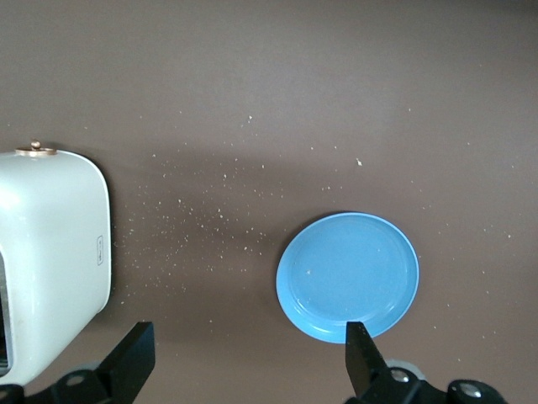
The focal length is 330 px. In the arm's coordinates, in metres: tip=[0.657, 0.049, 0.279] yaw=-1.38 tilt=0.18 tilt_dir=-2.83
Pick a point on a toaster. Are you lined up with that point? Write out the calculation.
Toaster: at (55, 206)
Where the gripper would land: (258, 195)
Offset right in the image ≈ -0.195 m
Offset up in the image ≈ 0.024 m, ignoring height (the point only appears below the landing spot because of the viewpoint)
Image right, in the arm's axes = (cos(yaw), sin(yaw)) = (cos(-1.38), sin(-1.38)) = (0.190, -0.982)
Image up, in the arm's axes = (-sin(yaw), cos(yaw)) = (0.982, 0.190)
Move = offset right * image right + offset up * image up = -0.195 * (0.190, -0.982) + 0.024 * (0.982, 0.190) = (-0.013, 0.196) m
New position = tip + move = (0.657, 0.049) + (-0.013, 0.196) = (0.644, 0.245) m
Length of the move = sqrt((-0.013)^2 + 0.196^2) = 0.196 m
Lined up (within 0.02 m)? 0.196 >= 0.02, so no
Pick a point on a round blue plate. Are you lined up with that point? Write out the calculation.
Round blue plate: at (348, 268)
Where the gripper would land: (258, 195)
Offset right in the image ≈ 0.125 m
Offset up in the image ≈ -0.109 m
Image right, in the arm's axes = (cos(yaw), sin(yaw)) = (cos(-1.38), sin(-1.38)) = (0.190, -0.982)
Image up, in the arm's axes = (-sin(yaw), cos(yaw)) = (0.982, 0.190)
Move = offset right * image right + offset up * image up = 0.125 * (0.190, -0.982) + (-0.109) * (0.982, 0.190) = (-0.083, -0.143) m
New position = tip + move = (0.657, 0.049) + (-0.083, -0.143) = (0.574, -0.094) m
Length of the move = sqrt((-0.083)^2 + (-0.143)^2) = 0.165 m
Lined up (within 0.02 m)? 0.165 >= 0.02, so no
